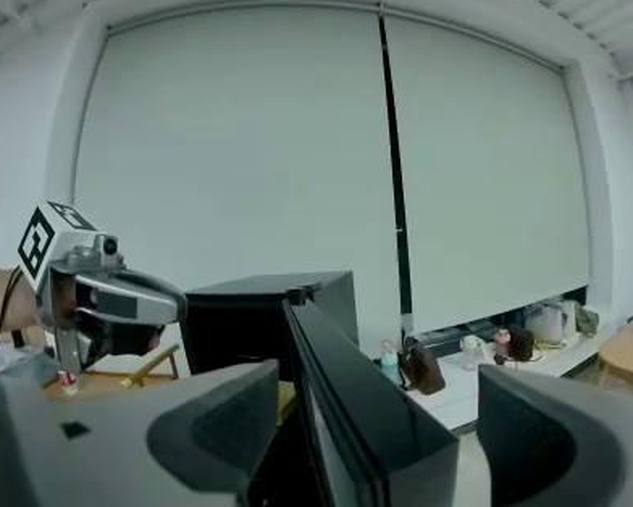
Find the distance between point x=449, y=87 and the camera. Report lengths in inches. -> 45in.
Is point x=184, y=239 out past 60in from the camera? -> no
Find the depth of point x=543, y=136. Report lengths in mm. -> The depth is 1200mm.
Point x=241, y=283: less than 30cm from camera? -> no
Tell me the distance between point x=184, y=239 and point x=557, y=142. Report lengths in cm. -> My estimate is 260cm.
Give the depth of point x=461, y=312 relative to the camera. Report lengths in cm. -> Point x=461, y=312 sits about 121cm away.
